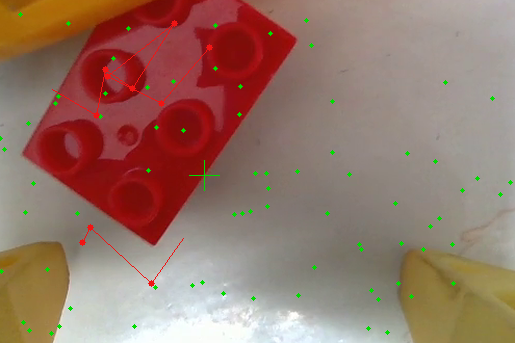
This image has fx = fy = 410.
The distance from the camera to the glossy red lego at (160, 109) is 2.9 in.
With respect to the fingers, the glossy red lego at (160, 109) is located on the left.
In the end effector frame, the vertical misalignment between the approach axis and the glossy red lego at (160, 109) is 1.6 in up.
